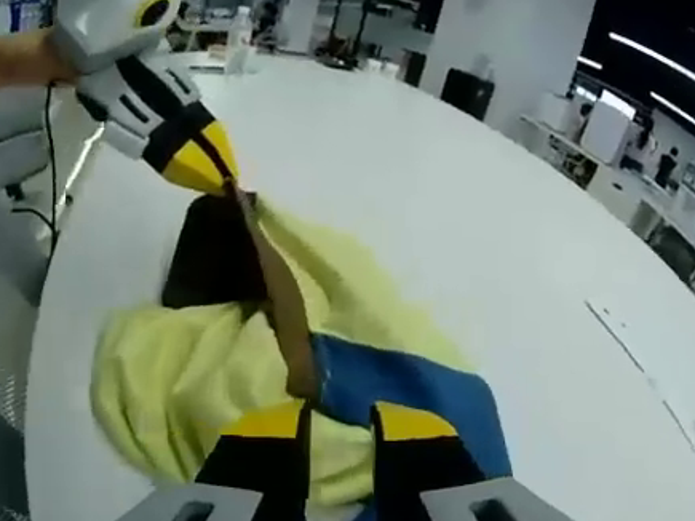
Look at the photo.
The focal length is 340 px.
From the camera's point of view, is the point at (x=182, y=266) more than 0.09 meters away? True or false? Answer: True.
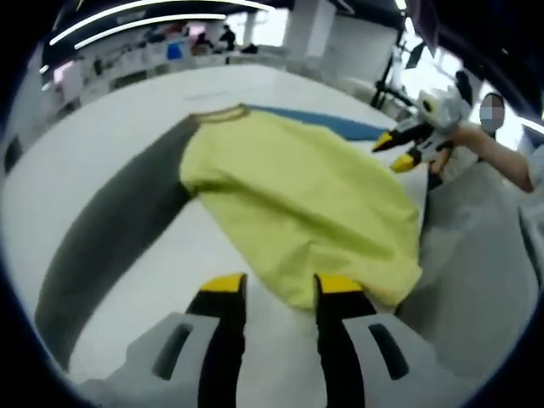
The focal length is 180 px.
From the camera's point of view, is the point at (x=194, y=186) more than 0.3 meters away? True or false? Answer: False.
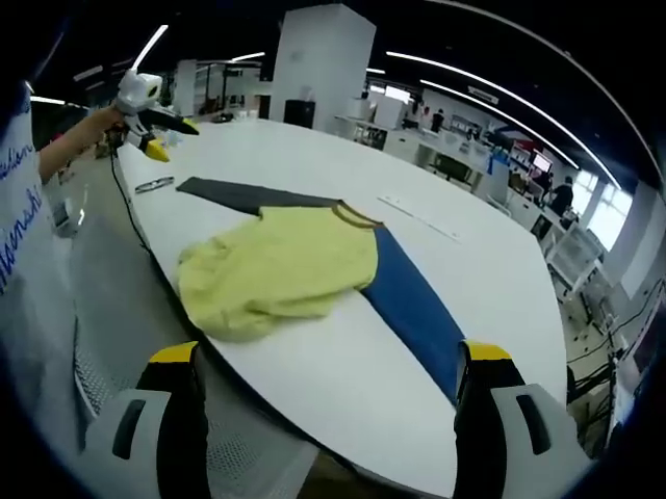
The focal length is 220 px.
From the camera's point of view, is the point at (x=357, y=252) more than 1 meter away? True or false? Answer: False.
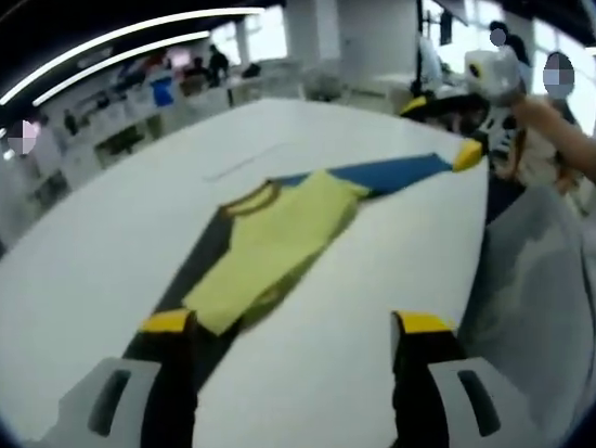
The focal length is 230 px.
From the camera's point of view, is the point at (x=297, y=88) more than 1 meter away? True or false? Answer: True.
